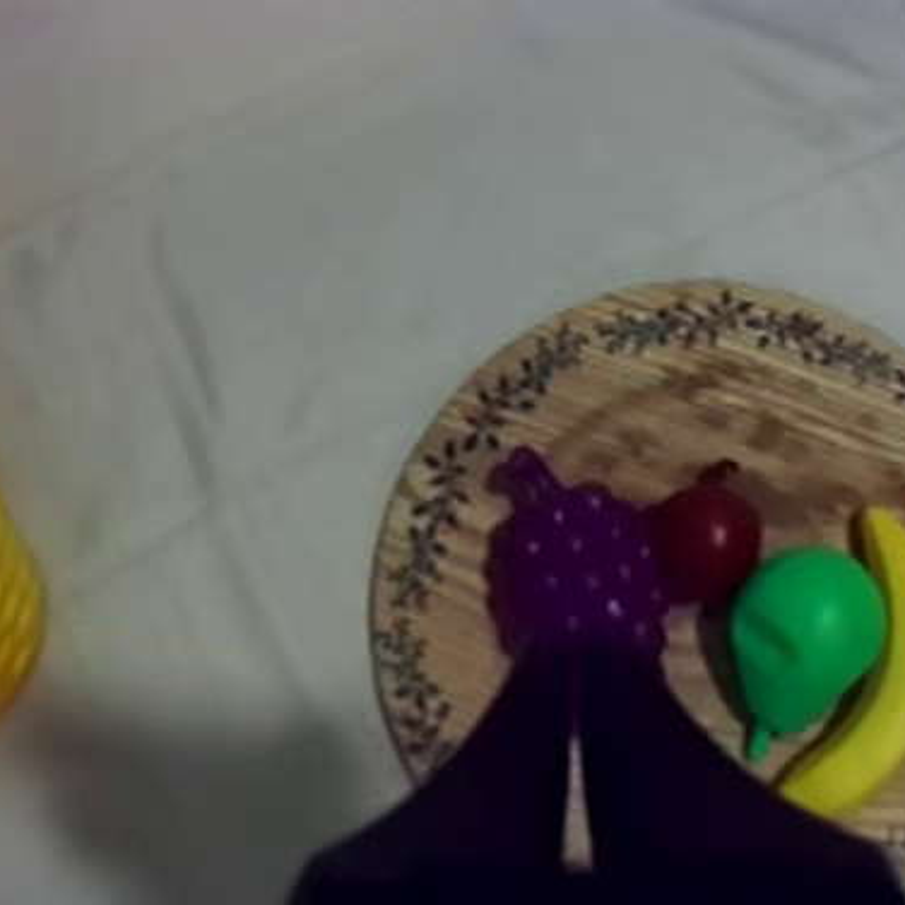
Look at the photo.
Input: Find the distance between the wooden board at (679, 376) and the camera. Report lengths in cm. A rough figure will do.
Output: The wooden board at (679, 376) has a depth from the camera of 46 cm.
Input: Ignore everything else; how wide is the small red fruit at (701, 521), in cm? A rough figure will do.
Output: The real width of the small red fruit at (701, 521) is roughly 4 cm.
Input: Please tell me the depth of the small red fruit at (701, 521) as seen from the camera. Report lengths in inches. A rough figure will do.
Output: Measured from the camera, the small red fruit at (701, 521) is 16 in away.
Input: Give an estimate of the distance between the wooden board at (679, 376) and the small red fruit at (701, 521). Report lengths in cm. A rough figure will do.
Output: Taking depth into account, the wooden board at (679, 376) and the small red fruit at (701, 521) are 9 cm apart.
